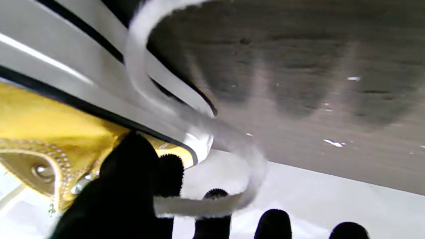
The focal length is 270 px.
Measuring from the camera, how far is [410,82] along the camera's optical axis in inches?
3.49

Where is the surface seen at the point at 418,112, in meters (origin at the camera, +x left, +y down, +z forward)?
(-0.078, -0.002, 0.112)

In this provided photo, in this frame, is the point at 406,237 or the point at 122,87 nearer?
the point at 122,87

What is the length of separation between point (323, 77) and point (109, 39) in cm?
7.4

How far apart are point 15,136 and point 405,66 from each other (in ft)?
0.37

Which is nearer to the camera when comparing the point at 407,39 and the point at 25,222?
the point at 407,39

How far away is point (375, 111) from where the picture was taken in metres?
0.12

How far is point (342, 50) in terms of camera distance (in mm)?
79

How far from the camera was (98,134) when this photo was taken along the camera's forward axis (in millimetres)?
95

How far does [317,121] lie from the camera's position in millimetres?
167

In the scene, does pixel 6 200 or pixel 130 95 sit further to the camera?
pixel 6 200

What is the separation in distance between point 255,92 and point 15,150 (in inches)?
4.00

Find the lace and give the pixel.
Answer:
(135,56)

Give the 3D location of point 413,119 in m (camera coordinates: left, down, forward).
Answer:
(-0.083, 0.000, 0.122)

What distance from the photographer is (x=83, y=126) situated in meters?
0.09

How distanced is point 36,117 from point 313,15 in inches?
3.08

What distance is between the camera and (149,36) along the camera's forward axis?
0.10m

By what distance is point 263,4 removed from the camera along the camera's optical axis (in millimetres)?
66
